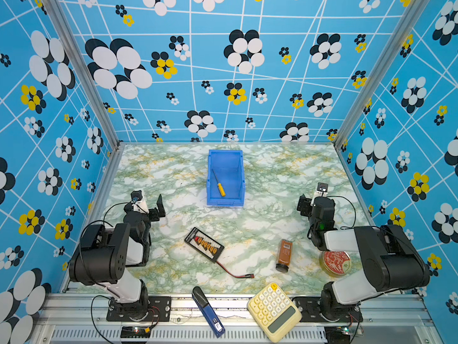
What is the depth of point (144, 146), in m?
1.218
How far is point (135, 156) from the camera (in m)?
1.175
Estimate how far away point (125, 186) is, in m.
1.062
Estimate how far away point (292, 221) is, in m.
0.950
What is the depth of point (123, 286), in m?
0.561
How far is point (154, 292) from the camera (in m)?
0.789
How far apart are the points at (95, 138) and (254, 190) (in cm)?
77.6
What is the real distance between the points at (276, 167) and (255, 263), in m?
0.467
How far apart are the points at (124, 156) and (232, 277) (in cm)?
76.9
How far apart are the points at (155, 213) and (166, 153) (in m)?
0.422
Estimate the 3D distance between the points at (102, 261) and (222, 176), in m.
0.704
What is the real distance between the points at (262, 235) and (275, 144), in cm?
51.1
